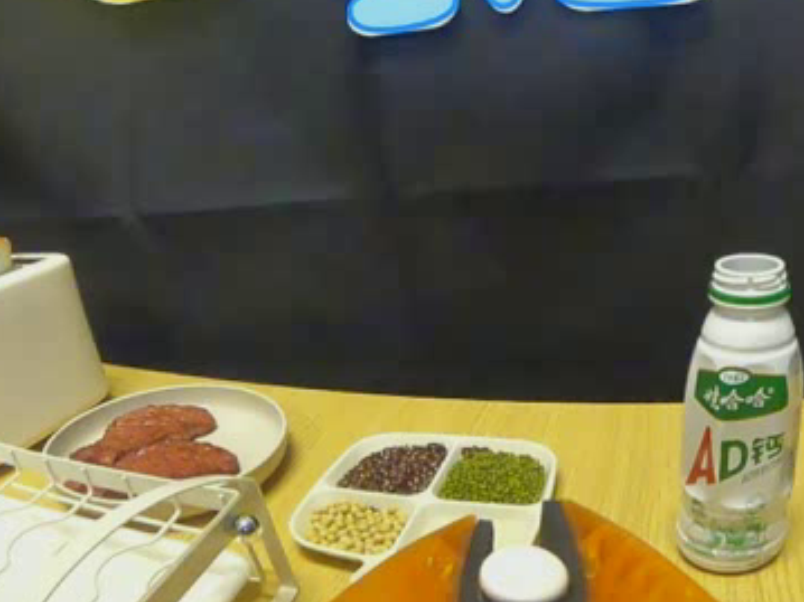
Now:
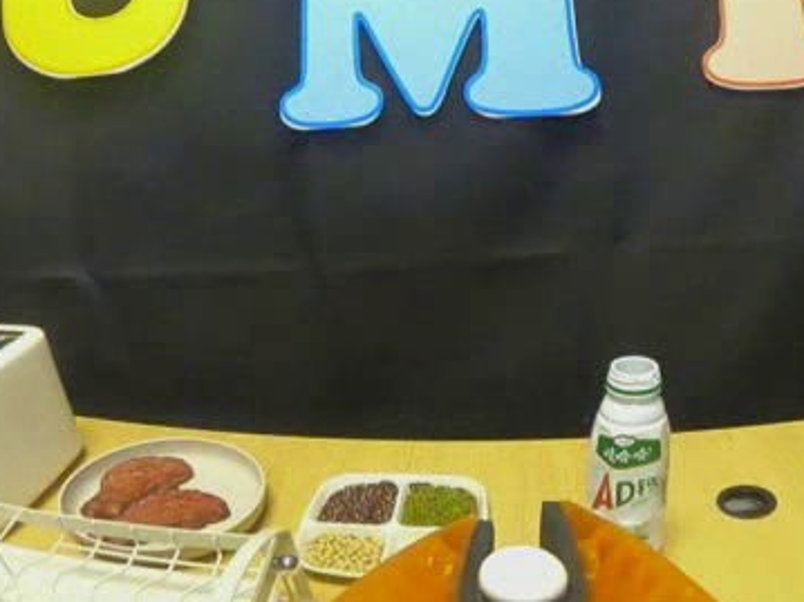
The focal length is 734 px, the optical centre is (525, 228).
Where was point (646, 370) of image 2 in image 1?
[765, 269]
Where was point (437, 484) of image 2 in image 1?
[498, 450]
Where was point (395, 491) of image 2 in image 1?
[442, 456]
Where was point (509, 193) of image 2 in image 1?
[610, 102]
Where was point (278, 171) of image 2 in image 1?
[348, 86]
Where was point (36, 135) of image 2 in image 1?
[95, 66]
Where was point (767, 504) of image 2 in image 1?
out of view
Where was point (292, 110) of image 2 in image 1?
[359, 15]
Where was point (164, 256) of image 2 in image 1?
[223, 187]
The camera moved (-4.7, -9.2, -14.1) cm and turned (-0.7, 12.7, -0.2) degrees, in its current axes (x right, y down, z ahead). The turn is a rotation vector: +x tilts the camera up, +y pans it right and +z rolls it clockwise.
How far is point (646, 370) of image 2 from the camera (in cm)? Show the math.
Match in image 1: (765, 269)
Lens distortion: too large to triangulate
Depth by eye ≈ 47.8 cm
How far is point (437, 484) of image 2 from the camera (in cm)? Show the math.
Match in image 1: (498, 450)
Lens distortion: too large to triangulate
Depth by eye ≈ 61.6 cm
